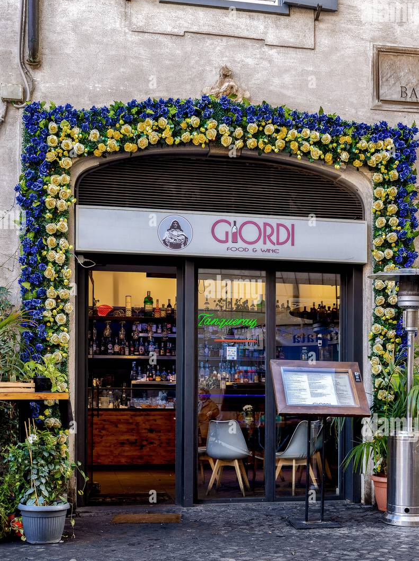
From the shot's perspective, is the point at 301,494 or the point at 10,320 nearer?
the point at 10,320

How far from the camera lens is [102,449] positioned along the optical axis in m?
10.3

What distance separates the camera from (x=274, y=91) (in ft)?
26.5

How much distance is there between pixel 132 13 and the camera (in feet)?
25.7

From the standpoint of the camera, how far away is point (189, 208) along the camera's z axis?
782cm

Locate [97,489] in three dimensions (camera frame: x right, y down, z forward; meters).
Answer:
(-1.24, 2.31, 8.35)

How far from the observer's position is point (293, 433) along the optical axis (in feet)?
26.4

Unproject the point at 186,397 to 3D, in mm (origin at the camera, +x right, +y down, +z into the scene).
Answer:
(-235, 1198, 7762)

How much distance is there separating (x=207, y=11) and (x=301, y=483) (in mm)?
5063

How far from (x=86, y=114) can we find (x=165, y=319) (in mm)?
3288

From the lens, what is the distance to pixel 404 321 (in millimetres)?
7983

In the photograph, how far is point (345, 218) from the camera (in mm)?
8184

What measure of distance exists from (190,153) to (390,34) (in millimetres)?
2666

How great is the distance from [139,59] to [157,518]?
4563mm

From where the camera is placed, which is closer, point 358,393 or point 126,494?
point 358,393

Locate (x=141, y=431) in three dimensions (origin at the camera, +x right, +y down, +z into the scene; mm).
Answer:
(-937, 2082, 10404)

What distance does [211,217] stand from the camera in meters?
7.78

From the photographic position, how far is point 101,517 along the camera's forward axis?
24.1 feet

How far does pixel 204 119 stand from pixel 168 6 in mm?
1252

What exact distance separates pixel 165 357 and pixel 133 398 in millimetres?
786
